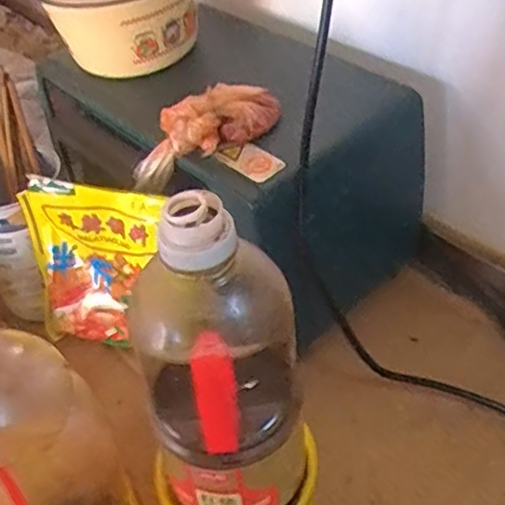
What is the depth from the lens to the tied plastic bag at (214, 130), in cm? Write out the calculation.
Edges: (133, 178), (277, 99)
Real size across the view ≈ 13.0 cm
Size in pixels = √((277 - 133)² + (178 - 99)²) = 164 px
Focal length ≈ 660 px
Depth = focal length × real size / size in pixels = 660 × 13.0 / 164 = 52.3 cm
